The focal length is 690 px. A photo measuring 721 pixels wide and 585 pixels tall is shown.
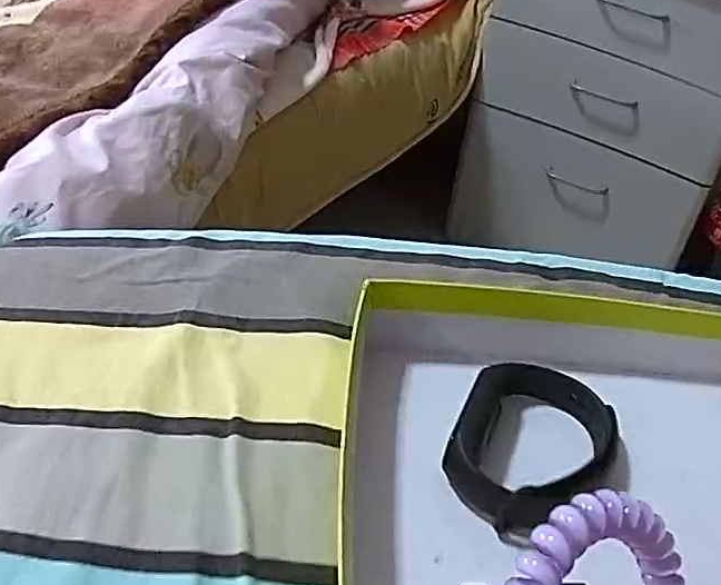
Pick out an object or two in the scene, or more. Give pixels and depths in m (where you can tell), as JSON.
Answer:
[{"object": "purple spiral hair tie", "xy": [647, 555]}, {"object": "black band", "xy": [530, 444]}, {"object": "striped cloth-covered table", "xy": [85, 444], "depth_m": 0.224}]

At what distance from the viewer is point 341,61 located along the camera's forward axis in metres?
0.811

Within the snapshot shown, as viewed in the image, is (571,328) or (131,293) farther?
(131,293)

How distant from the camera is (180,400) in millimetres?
240

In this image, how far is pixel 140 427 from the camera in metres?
0.230

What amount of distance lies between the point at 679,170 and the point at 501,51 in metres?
0.316

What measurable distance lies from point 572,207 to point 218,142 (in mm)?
648

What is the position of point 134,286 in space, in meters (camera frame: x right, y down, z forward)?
(-0.099, -0.006, 0.288)

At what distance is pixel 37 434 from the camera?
226 millimetres

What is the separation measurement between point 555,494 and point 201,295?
0.166 meters

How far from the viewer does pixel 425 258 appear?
1.018ft

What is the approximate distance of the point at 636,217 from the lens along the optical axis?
0.996 metres

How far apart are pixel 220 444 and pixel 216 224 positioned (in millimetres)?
469

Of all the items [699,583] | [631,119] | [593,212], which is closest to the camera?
[699,583]

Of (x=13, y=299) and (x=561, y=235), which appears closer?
(x=13, y=299)

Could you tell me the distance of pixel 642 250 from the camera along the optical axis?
3.343 ft

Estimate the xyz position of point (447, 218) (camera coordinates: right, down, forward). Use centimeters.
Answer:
(15.4, -13.5, 123.7)

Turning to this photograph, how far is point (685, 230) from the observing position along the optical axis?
0.963 metres
